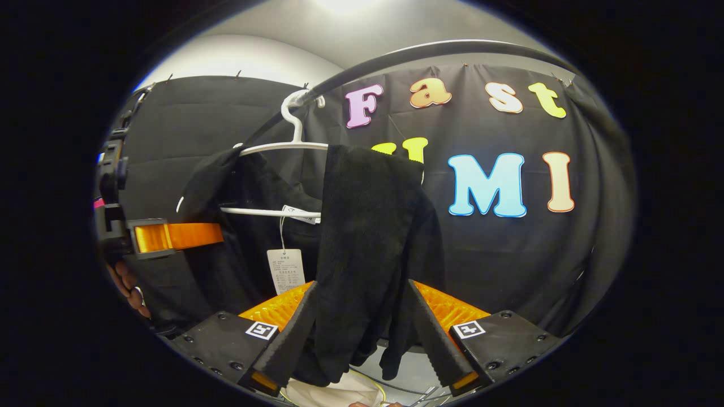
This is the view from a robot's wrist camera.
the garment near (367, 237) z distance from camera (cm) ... 22.6
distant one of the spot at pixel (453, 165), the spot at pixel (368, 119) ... spot at pixel (368, 119)
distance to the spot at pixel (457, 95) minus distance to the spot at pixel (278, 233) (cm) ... 39.1
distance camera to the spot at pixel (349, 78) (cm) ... 15.6
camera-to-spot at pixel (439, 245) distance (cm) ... 25.4
